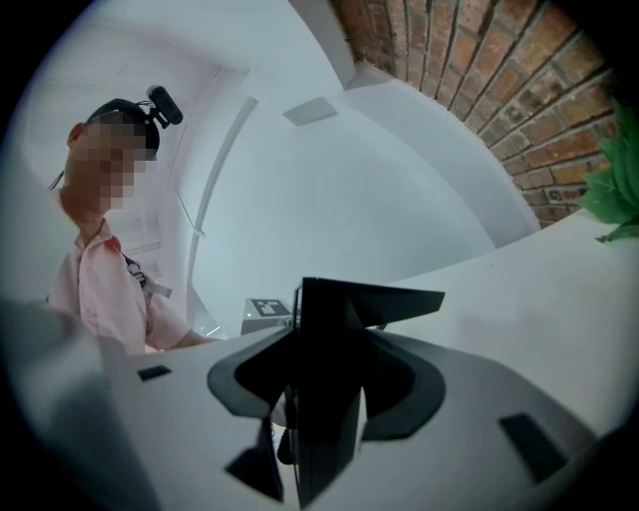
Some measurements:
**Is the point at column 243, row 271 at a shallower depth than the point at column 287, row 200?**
no

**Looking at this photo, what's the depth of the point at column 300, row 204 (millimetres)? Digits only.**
770

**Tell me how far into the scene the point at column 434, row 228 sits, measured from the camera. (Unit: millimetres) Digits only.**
539

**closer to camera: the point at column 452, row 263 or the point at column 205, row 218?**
point at column 452, row 263

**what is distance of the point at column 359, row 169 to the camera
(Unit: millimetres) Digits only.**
613

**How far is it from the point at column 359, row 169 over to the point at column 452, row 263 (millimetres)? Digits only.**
585

